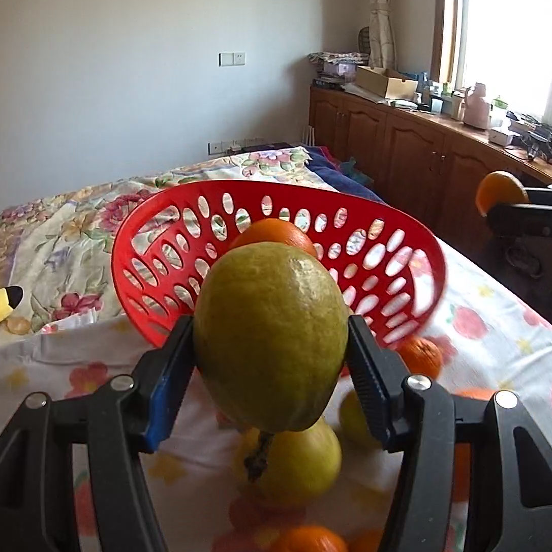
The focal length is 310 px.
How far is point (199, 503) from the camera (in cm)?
14.5
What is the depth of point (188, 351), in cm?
9.9
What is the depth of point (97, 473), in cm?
4.2
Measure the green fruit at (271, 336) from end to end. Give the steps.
Actual span ≈ 5.0 cm
Opposite edges: (194, 312), (343, 359)
Span in pixels = sqrt((343 - 194)^2 + (359 - 312)^2) = 156 px
